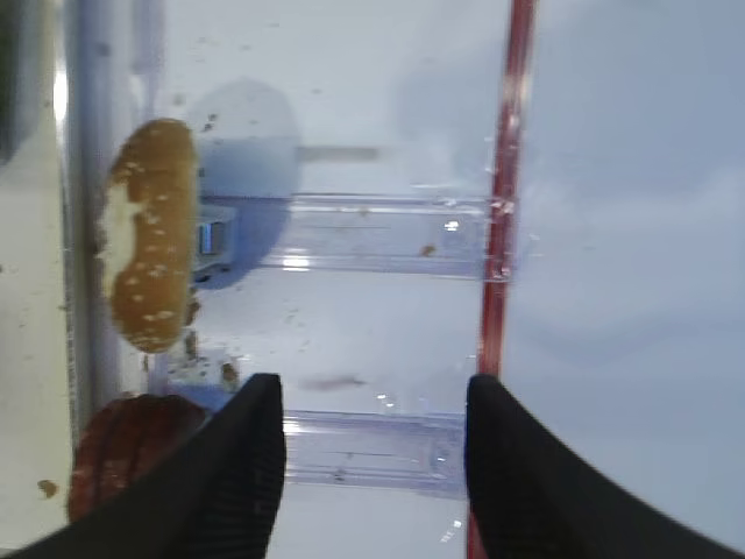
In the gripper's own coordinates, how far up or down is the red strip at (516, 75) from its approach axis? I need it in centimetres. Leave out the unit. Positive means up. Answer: 5.9
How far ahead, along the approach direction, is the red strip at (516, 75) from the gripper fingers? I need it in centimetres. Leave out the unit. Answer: 15.8
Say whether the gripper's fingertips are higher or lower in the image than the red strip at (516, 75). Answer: Lower.
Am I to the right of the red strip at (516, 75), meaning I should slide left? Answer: Nope.
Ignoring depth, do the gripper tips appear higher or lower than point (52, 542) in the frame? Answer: Higher.
